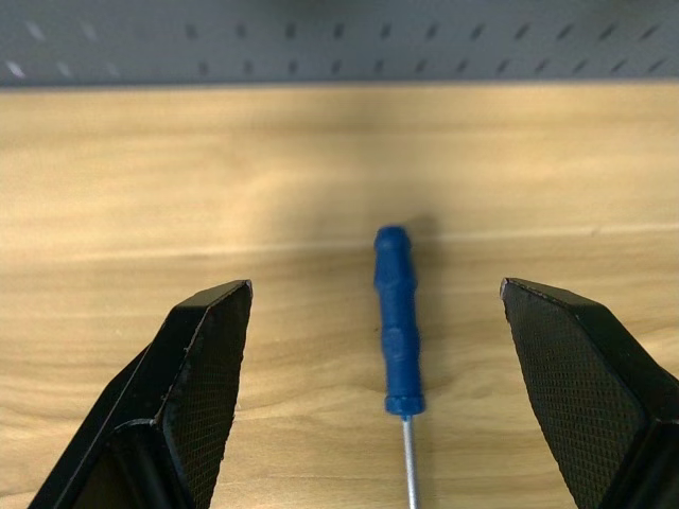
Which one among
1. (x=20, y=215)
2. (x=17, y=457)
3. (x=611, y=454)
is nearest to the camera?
(x=611, y=454)

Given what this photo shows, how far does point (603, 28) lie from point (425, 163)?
11.7 cm

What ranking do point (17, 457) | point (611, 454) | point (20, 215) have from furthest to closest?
point (20, 215)
point (17, 457)
point (611, 454)

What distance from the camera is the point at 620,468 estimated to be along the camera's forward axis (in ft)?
0.203

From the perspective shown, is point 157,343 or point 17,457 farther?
point 17,457

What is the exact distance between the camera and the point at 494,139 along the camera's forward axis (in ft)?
0.770

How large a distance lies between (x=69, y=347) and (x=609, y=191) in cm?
28.6

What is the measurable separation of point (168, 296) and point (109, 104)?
11.8 cm

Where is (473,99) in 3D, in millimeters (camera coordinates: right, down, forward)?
(79, -93, 242)

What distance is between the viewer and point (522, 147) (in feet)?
0.767

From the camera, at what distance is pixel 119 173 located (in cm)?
21.9

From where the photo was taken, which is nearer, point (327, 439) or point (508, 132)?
point (327, 439)

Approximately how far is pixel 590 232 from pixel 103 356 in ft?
0.819

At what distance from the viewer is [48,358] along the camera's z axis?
0.188 metres

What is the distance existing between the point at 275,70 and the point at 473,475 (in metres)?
0.224

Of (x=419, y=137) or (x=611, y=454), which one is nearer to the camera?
(x=611, y=454)

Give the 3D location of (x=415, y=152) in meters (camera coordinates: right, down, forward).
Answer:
(0.042, -0.058, 0.230)

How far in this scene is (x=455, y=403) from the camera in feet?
0.617

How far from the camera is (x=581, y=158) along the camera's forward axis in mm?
234

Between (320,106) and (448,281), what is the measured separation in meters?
0.120

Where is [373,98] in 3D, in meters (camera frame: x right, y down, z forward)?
(0.020, -0.092, 0.239)

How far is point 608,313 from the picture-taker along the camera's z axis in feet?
0.246

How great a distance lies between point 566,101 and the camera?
9.65 inches
